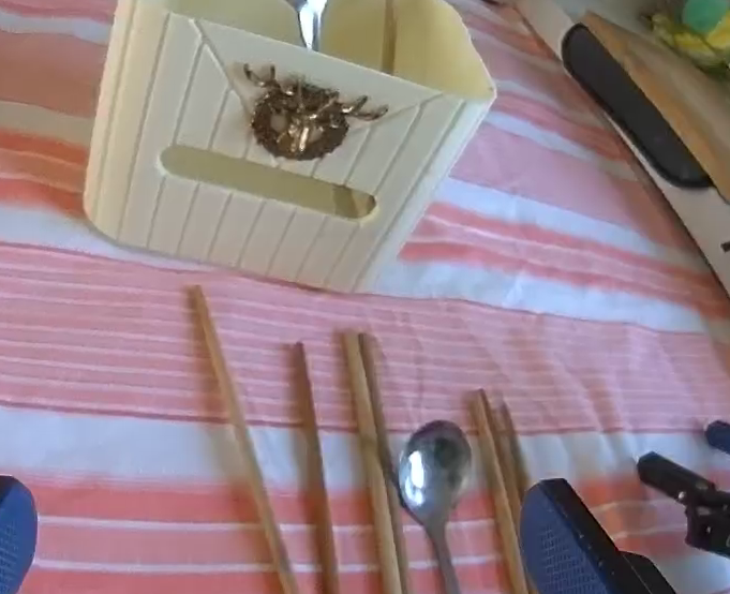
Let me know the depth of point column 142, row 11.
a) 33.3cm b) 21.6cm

b

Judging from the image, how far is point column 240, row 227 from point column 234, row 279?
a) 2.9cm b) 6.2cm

a

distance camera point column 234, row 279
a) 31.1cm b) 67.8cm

a

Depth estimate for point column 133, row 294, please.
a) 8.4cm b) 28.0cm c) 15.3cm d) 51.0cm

b

